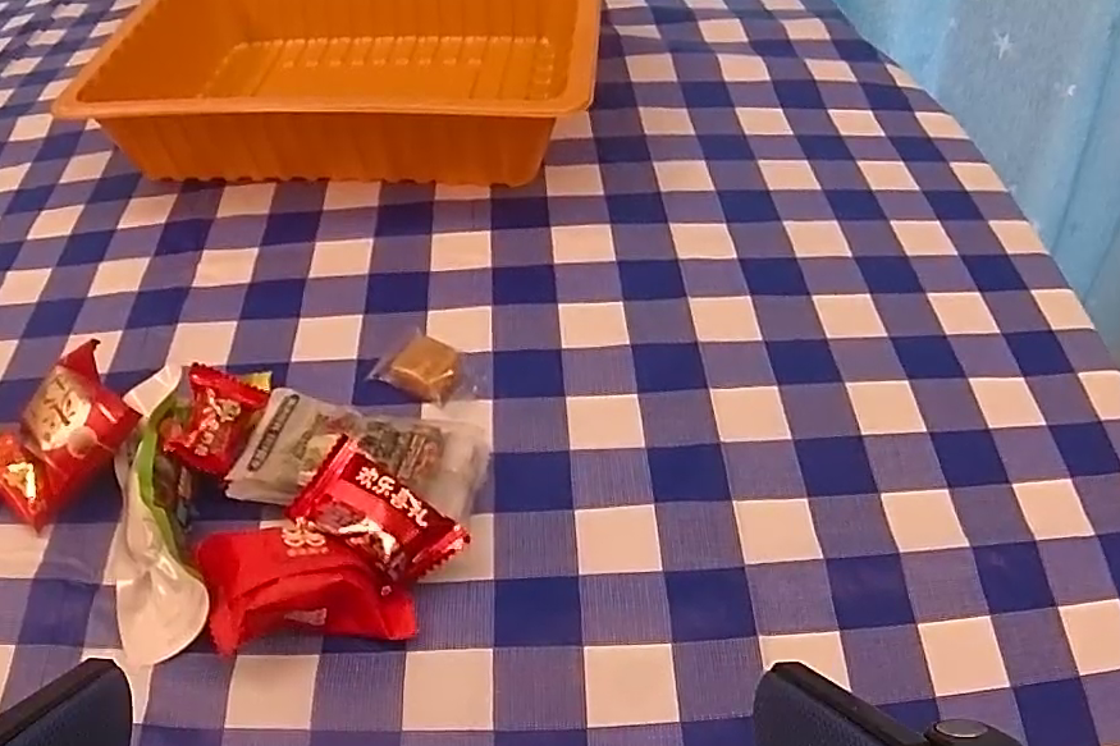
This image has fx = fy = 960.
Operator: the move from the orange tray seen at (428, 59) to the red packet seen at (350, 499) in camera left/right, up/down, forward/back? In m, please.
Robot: Left by 0.020 m, down by 0.255 m and back by 0.252 m.
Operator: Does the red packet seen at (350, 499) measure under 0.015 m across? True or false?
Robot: False.
